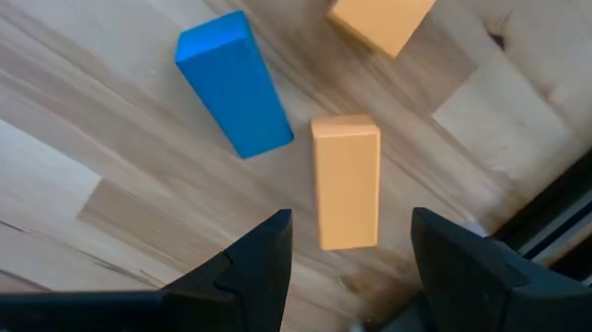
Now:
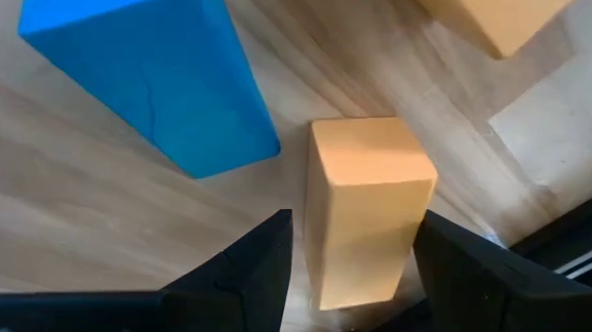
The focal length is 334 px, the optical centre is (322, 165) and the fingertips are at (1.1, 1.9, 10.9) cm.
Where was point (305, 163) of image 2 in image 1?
[309, 148]
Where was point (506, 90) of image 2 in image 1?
[437, 94]
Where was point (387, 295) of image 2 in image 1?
[371, 240]
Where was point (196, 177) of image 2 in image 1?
[244, 157]
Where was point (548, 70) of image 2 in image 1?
[462, 79]
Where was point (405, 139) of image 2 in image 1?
[366, 120]
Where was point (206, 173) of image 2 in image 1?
[250, 154]
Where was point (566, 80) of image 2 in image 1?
[479, 85]
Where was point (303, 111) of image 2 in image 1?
[305, 112]
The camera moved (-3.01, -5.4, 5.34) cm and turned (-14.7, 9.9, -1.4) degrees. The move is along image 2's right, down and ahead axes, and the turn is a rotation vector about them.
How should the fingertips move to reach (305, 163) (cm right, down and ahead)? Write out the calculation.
Same point in image 1: (309, 148)
Lens distortion: small
With the camera's turn undone = (309, 148) rotated by (14.7, -9.9, 1.4) degrees = (249, 56)
Parallax in y = 56 - 163 = -107 px
Pixels from centre = 56 - 165 = -109 px
Depth = (focal length * move down - pixels from centre * move ahead) / parallax = (334 * (-5.4) - (-109) * 5.34) / (-107) = (-1803.6 - (-582.06)) / (-107) = -1221.54 / (-107) = 11.4 cm
Right of the camera = (x - centre x) * depth / focal length = (305 - 322) * 11.4 / 334 = -0.6 cm
Down from the camera = (y - centre y) * depth / focal length = (163 - 165) * 11.4 / 334 = -0.1 cm
From the fingertips = (right, down, depth) - fingertips = (-0.6, -0.1, 11.4) - (1.1, 1.9, 10.9) = (-1.7, -2.0, 0.5) cm
Between the fingers? maybe
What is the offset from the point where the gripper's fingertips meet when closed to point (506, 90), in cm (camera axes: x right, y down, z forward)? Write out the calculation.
Same point in image 1: (437, 94)
Lens distortion: small
With the camera's turn undone = (437, 94) rotated by (14.7, -9.9, 1.4) degrees = (385, 5)
Parallax in x = 385 - 506 = -121 px
Pixels from centre = 385 - 322 = 63 px
Depth = (focal length * move right - pixels from centre * move ahead) / parallax = (334 * (-3.01) - 63 * 5.34) / (-121) = (-1005.34 - 336.42) / (-121) = -1341.76 / (-121) = 11.1 cm
Right of the camera = (x - centre x) * depth / focal length = (506 - 322) * 11.1 / 334 = 6.1 cm
Down from the camera = (y - centre y) * depth / focal length = (90 - 165) * 11.1 / 334 = -2.5 cm
From the fingertips = (right, down, depth) - fingertips = (6.1, -2.5, 11.1) - (1.1, 1.9, 10.9) = (5.0, -4.4, 0.2) cm
Between the fingers? no
